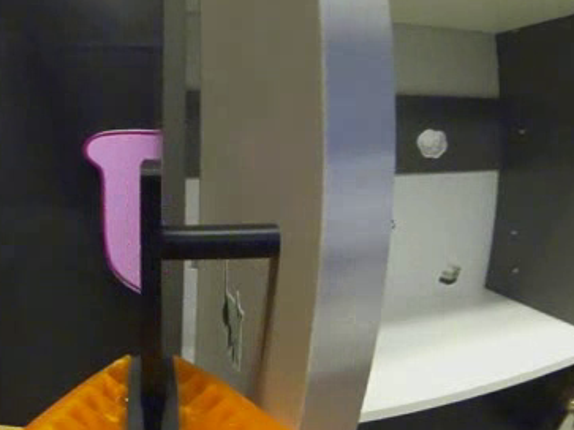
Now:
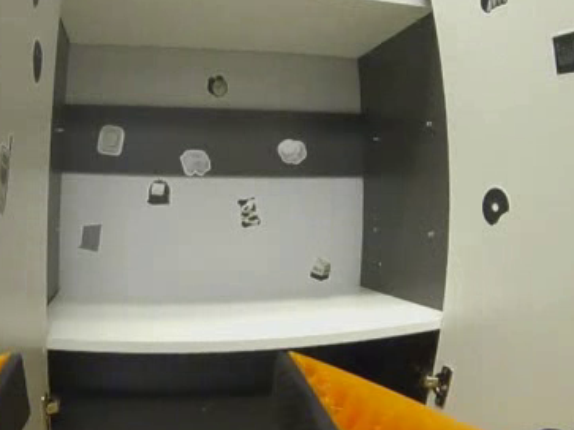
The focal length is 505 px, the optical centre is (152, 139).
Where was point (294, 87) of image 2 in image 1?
[430, 66]
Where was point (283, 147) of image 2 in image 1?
[423, 139]
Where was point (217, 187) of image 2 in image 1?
hidden
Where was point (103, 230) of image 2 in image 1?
hidden
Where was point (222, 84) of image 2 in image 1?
hidden
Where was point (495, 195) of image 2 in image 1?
out of view
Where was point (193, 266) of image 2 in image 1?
hidden
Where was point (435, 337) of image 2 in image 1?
out of view
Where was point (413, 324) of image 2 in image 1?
out of view
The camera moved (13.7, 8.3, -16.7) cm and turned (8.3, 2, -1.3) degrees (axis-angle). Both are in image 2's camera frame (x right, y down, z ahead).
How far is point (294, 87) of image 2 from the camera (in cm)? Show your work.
In image 1: (430, 66)
Lens distortion: too large to triangulate
Depth by eye ≈ 78.8 cm
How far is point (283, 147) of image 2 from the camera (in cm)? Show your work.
In image 1: (423, 139)
Lens distortion: too large to triangulate
Depth by eye ≈ 78.2 cm
